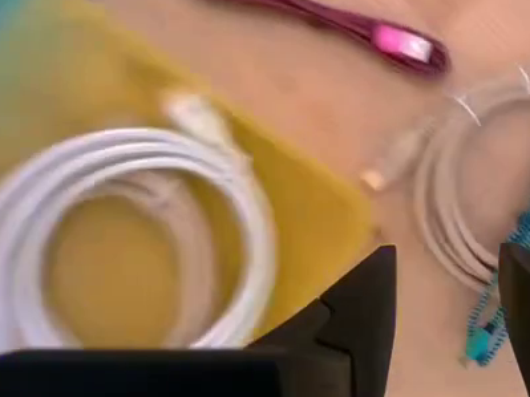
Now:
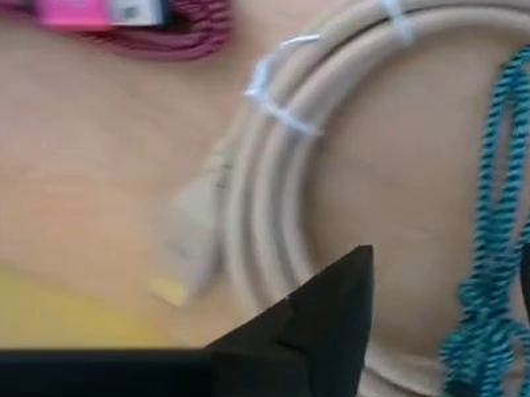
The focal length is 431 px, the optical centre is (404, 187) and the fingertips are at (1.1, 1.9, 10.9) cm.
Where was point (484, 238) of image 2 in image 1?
out of view
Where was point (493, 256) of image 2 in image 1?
out of view
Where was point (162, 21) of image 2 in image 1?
[427, 60]
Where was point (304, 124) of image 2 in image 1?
[479, 122]
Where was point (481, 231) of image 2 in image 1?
out of view
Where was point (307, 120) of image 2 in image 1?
[480, 121]
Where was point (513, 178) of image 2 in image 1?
out of view
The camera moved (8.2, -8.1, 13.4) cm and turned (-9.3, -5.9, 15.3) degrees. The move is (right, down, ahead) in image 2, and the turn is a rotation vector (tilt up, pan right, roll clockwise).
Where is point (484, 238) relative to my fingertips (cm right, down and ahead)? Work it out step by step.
Match in image 1: out of view, so can't triangulate
Estimated depth ~ 13.1 cm
Right of the camera = (x - centre x) * depth / focal length = (484 - 404) * 13.1 / 431 = 2.4 cm
Down from the camera = (y - centre y) * depth / focal length = (238 - 187) * 13.1 / 431 = 1.6 cm
From the fingertips = (right, down, depth) - fingertips = (2.4, 1.6, 13.1) - (1.1, 1.9, 10.9) = (1.3, -0.3, 2.2) cm
Between the fingers? no
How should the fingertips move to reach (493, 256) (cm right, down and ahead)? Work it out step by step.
Match in image 1: out of view, so can't triangulate
Estimated depth ~ 12.9 cm
Right of the camera = (x - centre x) * depth / focal length = (493 - 404) * 12.9 / 431 = 2.7 cm
Down from the camera = (y - centre y) * depth / focal length = (256 - 187) * 12.9 / 431 = 2.1 cm
From the fingertips = (right, down, depth) - fingertips = (2.7, 2.1, 12.9) - (1.1, 1.9, 10.9) = (1.6, 0.2, 2.0) cm
Between the fingers? no
